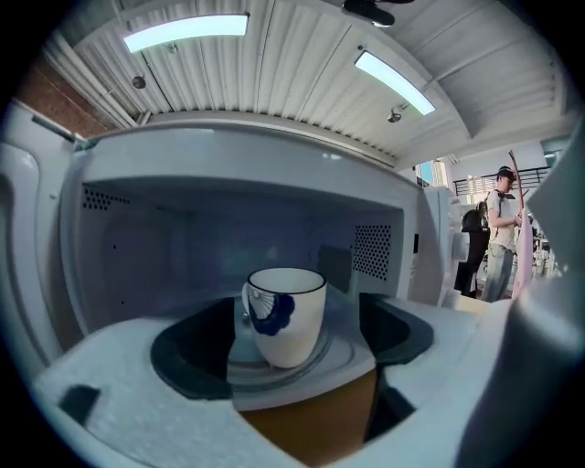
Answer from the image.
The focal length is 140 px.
Measured from the camera, the farther of point (411, 150) and point (270, 111) is point (411, 150).
From the camera's viewpoint, the closer of point (273, 120) and point (361, 142) is point (273, 120).
In this image, the depth of point (336, 139) is roughly two hundred twenty-seven centimetres.
